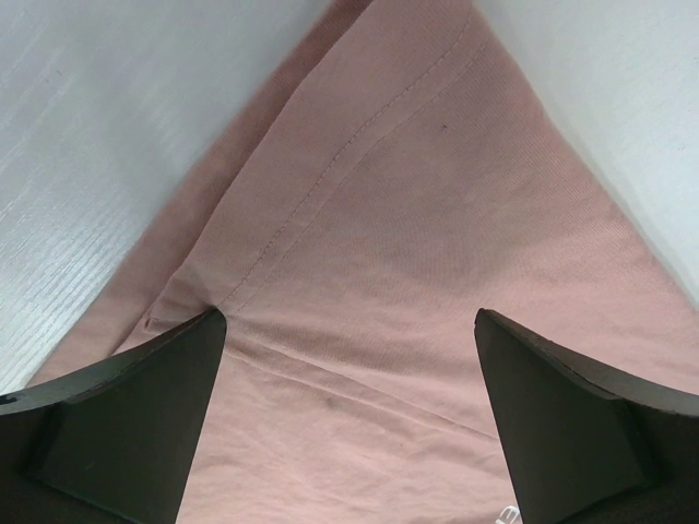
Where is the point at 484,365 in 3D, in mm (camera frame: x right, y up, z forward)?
(46, -33, 139)

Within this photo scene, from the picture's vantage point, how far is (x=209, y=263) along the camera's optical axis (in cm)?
13.5

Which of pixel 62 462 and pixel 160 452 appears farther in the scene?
pixel 160 452

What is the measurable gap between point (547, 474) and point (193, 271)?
112 mm

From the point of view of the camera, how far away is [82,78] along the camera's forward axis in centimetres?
10.2

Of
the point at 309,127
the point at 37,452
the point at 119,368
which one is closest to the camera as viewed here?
the point at 37,452

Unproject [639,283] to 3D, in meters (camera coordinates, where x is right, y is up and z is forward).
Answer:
(0.128, -0.008, 0.181)

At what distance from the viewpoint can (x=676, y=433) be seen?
0.182 ft

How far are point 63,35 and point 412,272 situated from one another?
115 mm

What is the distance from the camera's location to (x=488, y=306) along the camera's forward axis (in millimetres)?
167

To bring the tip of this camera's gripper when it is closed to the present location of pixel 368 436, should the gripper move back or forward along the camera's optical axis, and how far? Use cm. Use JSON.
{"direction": "forward", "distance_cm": 5.3}

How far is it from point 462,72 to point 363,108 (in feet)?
0.094

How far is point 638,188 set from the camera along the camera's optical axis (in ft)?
0.491

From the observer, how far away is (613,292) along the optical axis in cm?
18.1

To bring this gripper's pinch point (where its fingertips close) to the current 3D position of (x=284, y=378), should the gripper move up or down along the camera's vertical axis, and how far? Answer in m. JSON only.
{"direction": "down", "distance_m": 0.028}

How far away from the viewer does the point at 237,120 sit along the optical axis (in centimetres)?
11.4

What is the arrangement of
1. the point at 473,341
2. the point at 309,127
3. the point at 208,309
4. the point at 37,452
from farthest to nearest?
the point at 473,341 > the point at 208,309 > the point at 309,127 > the point at 37,452

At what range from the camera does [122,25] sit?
97mm

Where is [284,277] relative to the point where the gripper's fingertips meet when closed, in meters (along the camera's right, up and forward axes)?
(-0.018, 0.013, -0.009)

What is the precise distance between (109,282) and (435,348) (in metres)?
0.121

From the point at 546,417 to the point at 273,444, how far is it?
0.133m

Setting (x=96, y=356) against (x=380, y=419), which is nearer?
(x=96, y=356)

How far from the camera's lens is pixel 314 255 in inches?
5.44

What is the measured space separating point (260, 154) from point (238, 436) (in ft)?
0.412

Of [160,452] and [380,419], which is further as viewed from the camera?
[380,419]

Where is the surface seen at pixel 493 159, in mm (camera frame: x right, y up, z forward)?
(46, 32, 131)

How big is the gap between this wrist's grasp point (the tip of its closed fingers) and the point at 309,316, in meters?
0.012
